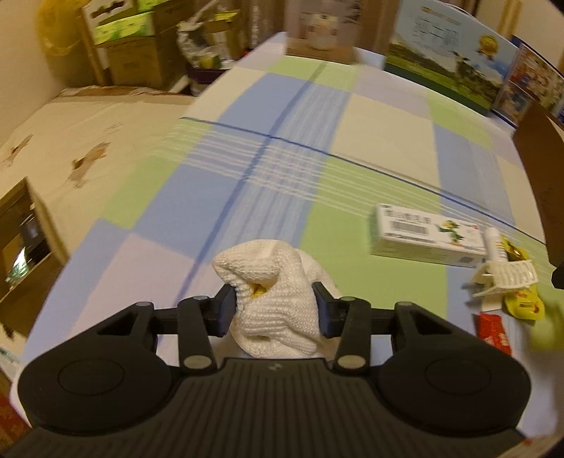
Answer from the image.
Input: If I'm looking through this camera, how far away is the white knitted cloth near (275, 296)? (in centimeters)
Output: 13 cm
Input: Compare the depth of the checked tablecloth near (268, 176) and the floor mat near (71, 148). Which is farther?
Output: the floor mat
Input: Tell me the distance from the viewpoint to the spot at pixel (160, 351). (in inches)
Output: 6 in
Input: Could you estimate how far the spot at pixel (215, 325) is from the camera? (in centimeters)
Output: 10 cm
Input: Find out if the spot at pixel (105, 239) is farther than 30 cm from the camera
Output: no
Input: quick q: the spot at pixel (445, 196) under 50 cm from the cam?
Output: yes
